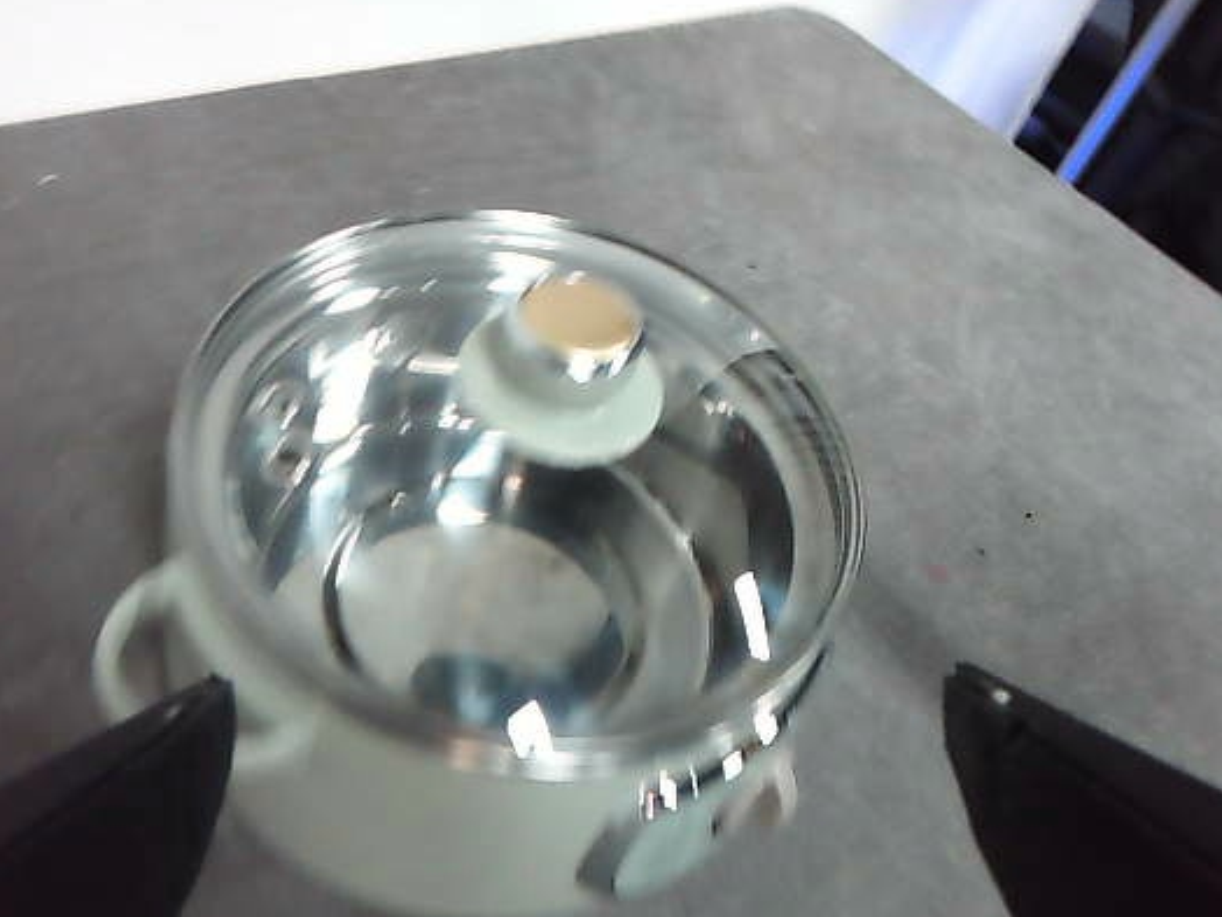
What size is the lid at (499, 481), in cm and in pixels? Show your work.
Actual span ≈ 23.8 cm
Edges: (206, 339), (824, 640)
Span in the image = √((824 − 206)² + (640 − 339)²) = 687 px
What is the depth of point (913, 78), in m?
1.019
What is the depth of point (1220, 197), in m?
1.586
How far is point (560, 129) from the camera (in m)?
0.799
